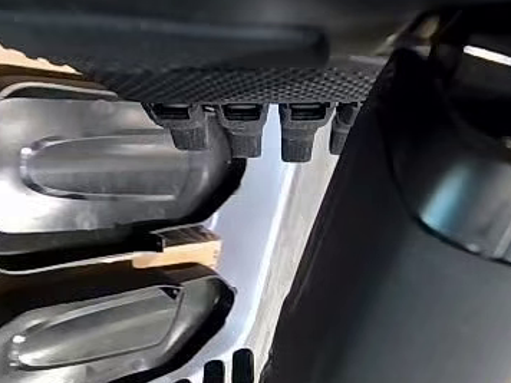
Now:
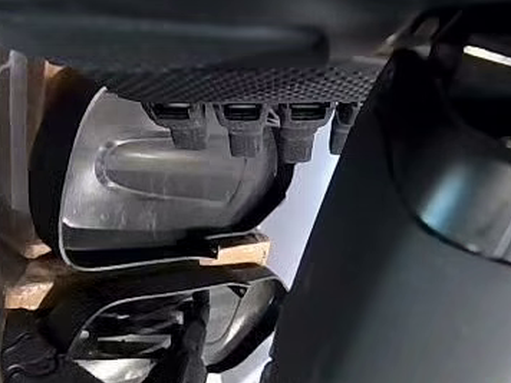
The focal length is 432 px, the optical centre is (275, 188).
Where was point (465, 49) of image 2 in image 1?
on the gripper
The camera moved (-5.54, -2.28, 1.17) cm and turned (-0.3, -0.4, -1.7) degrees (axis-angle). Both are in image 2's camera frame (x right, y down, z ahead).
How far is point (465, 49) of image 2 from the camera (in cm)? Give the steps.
Match in image 1: it moves with the camera, so can't triangulate
Depth ≈ 5.0 cm
